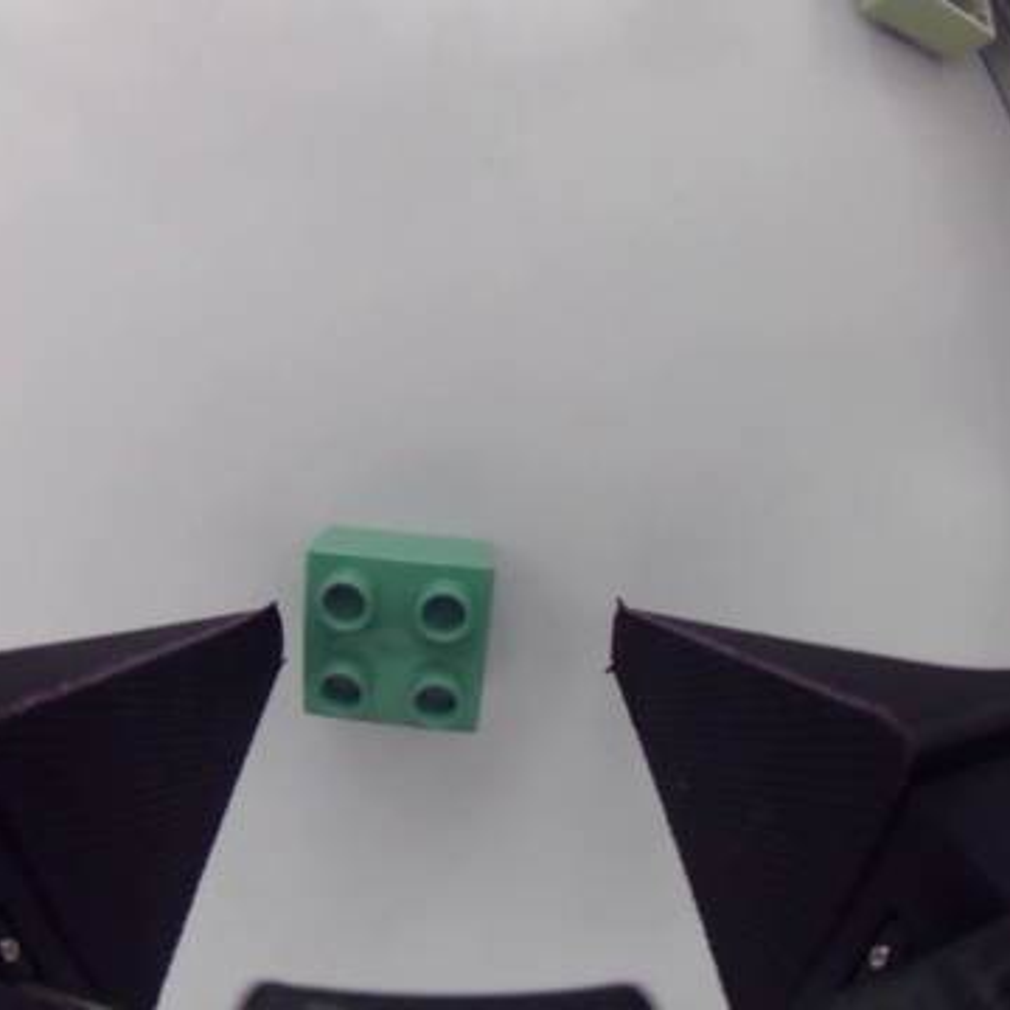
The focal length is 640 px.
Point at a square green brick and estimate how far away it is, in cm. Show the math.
Location: (399, 587)
Opposite edges: (306, 619), (485, 637)
Apparent size = √((485 - 306)² + (637 - 619)²) = 180 px
Physical size ≈ 3.0 cm
Depth = focal length × physical size / apparent size = 640 × 3.0 / 180 = 10.7 cm
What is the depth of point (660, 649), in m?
0.089
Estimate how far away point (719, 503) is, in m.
0.118
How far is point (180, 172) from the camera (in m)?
0.115
